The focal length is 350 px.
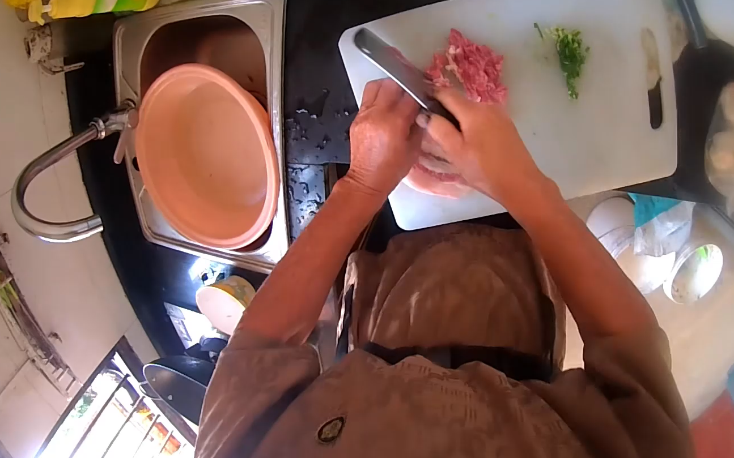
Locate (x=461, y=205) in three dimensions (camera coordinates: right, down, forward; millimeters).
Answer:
(131, -33, 473)

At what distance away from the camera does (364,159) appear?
37.8cm

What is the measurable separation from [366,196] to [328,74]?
0.18m

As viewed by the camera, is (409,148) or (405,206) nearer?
(409,148)

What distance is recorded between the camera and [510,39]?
0.34 meters

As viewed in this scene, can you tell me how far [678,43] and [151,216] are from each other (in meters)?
0.99

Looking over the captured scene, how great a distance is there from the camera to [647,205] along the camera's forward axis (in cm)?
70.1

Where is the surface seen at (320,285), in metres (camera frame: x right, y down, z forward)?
(-0.050, 0.059, 0.363)

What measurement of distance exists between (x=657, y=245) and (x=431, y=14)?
2.829 feet

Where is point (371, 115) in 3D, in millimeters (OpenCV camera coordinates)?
(4, -121, 359)

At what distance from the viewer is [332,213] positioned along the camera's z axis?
38.3 centimetres

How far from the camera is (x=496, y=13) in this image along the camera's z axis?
332mm

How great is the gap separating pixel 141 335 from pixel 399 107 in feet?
2.93

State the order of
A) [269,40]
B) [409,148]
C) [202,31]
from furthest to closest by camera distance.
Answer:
1. [202,31]
2. [269,40]
3. [409,148]

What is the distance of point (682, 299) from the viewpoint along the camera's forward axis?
37.43 inches

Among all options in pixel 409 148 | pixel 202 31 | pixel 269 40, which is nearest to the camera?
pixel 409 148

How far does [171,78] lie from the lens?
0.47 metres

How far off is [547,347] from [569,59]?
1.161ft

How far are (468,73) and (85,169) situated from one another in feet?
2.54

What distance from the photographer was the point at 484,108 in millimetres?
297

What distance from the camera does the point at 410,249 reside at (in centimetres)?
52.6

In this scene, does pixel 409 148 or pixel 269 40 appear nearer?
pixel 409 148
